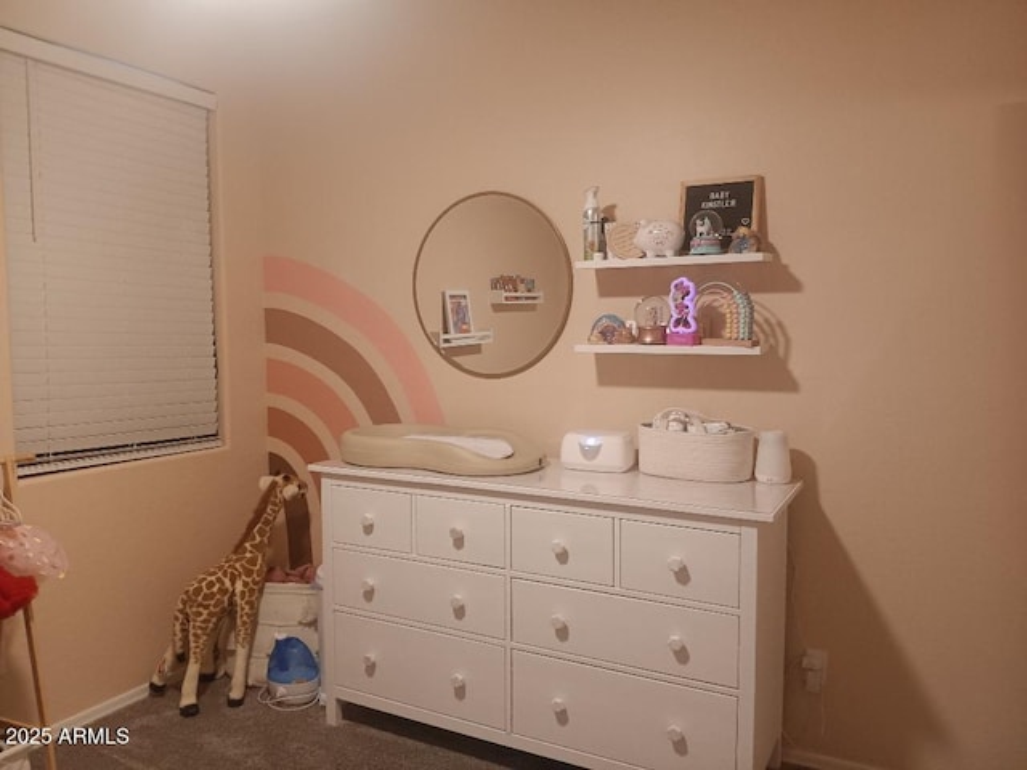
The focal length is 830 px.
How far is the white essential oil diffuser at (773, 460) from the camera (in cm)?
234.4
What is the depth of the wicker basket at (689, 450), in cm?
234.8
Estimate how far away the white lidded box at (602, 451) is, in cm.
250.4
